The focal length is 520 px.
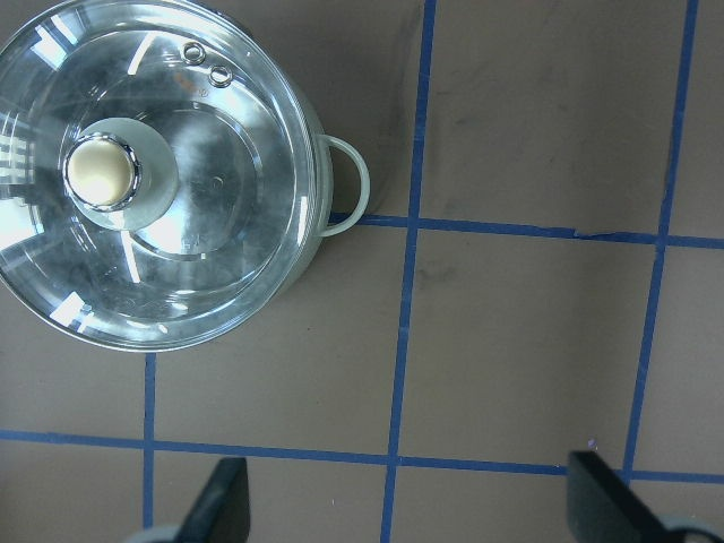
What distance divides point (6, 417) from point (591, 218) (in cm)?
60.3

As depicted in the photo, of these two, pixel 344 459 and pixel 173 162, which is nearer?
pixel 173 162

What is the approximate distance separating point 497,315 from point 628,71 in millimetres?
252

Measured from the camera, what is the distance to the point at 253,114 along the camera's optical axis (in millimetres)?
376

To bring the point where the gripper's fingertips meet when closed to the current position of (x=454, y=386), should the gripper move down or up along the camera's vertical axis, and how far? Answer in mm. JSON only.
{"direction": "down", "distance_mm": 56}

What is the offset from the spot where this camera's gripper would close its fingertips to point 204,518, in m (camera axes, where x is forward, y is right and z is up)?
(-0.047, -0.046, 0.006)

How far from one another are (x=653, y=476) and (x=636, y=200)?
0.280 metres

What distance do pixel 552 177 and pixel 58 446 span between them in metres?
0.550

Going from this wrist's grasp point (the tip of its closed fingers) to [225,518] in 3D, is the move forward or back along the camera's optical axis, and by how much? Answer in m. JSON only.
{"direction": "back", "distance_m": 0.038}

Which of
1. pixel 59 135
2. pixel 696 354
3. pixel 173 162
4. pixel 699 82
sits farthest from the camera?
pixel 696 354

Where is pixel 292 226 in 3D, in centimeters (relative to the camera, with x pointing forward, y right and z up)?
(37.1, -5.4, 2.9)

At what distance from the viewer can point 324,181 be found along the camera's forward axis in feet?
1.229

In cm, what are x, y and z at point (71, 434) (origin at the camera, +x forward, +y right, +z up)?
(51.9, -29.6, -16.7)

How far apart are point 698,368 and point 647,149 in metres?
0.220

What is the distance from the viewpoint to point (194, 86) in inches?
14.67

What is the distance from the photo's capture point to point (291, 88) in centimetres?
34.7

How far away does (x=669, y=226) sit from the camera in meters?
0.492

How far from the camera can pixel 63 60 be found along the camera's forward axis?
356 millimetres

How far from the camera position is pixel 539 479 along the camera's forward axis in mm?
527

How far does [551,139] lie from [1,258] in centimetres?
45.3

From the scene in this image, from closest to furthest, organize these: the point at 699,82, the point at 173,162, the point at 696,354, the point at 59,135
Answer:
the point at 173,162 < the point at 59,135 < the point at 699,82 < the point at 696,354

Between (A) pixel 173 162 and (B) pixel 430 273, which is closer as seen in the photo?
(A) pixel 173 162

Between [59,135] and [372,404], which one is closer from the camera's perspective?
[59,135]

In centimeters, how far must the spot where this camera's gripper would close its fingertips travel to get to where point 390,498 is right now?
40.9

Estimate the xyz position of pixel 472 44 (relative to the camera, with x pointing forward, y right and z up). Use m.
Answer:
(0.469, 0.093, 0.201)

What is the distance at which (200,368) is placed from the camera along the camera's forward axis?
0.510 m

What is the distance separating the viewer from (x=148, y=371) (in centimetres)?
51.1
